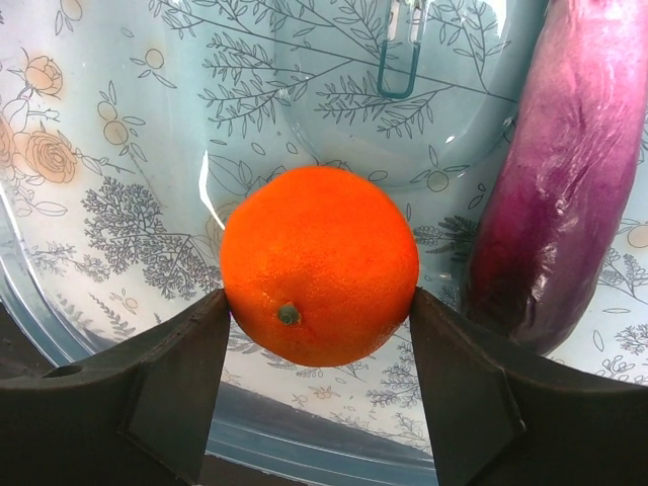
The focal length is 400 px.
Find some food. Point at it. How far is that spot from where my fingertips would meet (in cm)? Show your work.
Where the fingertips would meet: pixel (320, 298), depth ≈ 14.9 cm
Food: pixel (320, 257), depth ≈ 12.1 cm
Forward = object depth − fingertip depth = 12.1 − 14.9 = -2.8 cm
Right of the fingertips ≈ 0.0 cm
Down from the fingertips ≈ -1.6 cm
Straight-line distance = √(forward² + right² + down²) = √((-2.8)² + 0.0² + (-1.6)²) = 3.2 cm
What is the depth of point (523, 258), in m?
0.135
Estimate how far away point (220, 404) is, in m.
0.266
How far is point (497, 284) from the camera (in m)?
0.142
